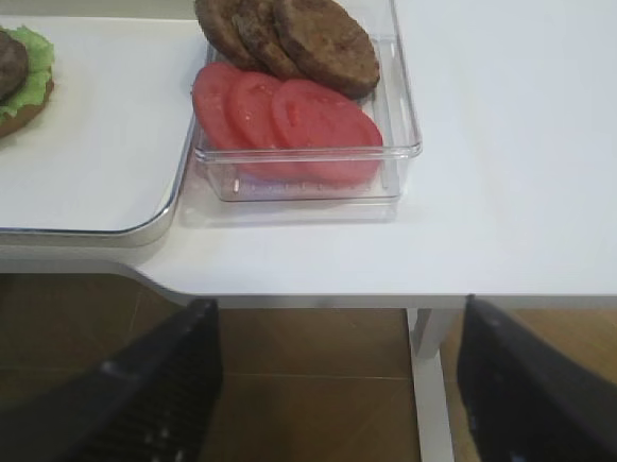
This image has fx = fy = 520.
Dragging a cursor across the photo from the right edge to the left edge, which would it pass first, the hamburger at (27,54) or the brown patty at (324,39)?
the brown patty

If a card slides sideways across the lens and the brown patty is still visible after the hamburger is hidden, which side did the card come from, right or left?
left

